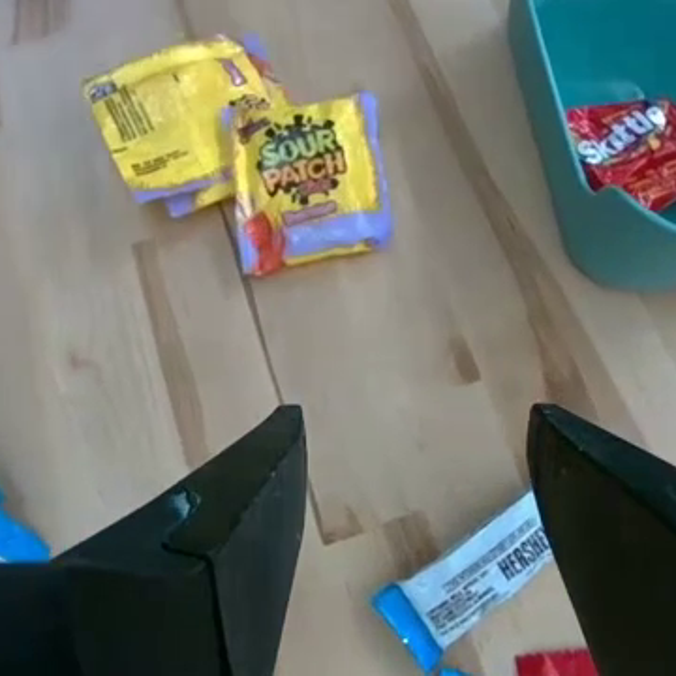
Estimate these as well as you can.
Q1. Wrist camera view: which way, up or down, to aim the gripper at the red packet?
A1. up

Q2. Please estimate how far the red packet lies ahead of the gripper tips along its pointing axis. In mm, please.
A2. 209

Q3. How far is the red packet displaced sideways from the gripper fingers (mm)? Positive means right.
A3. +119

